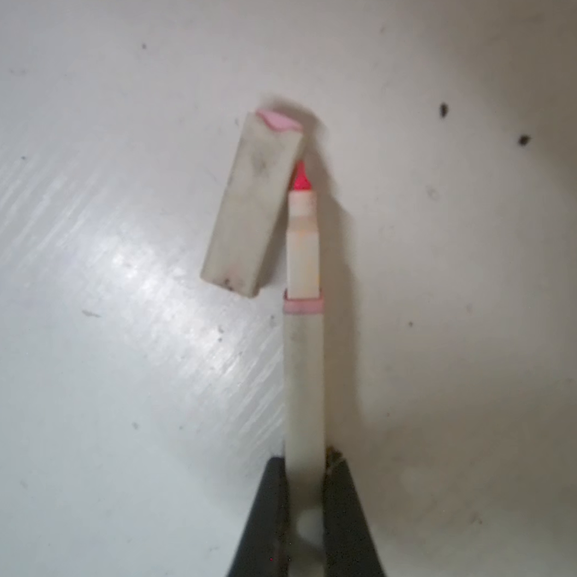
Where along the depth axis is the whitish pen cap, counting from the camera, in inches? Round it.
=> about 3in
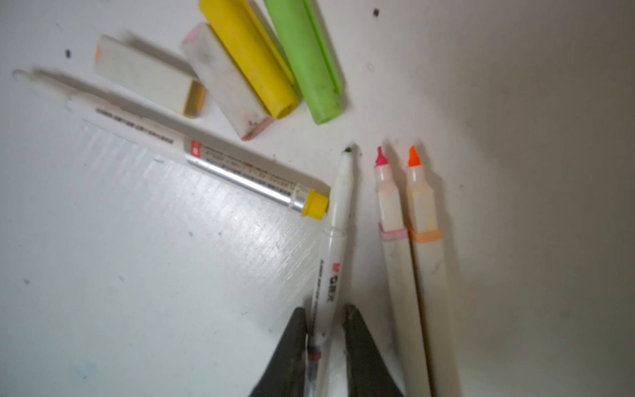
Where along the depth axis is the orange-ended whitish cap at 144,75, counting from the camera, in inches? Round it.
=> about 3in
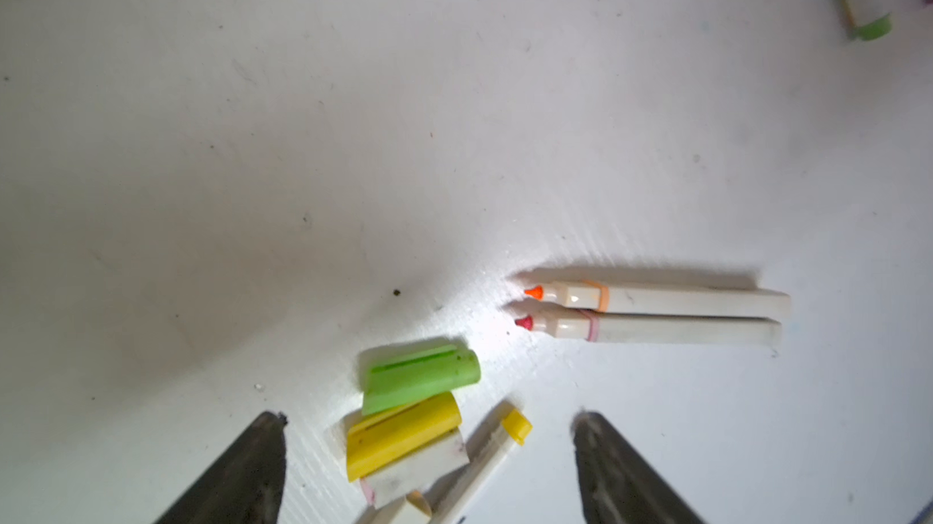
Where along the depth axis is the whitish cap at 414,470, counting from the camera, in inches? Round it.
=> about 5in
